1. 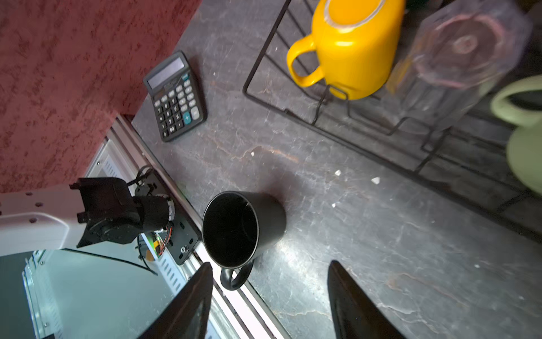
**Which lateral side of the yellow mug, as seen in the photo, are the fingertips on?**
Left.

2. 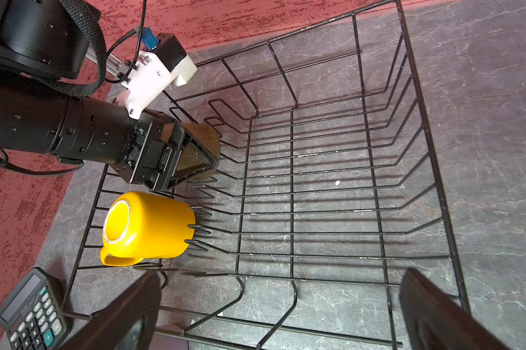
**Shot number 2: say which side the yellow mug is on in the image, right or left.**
Left.

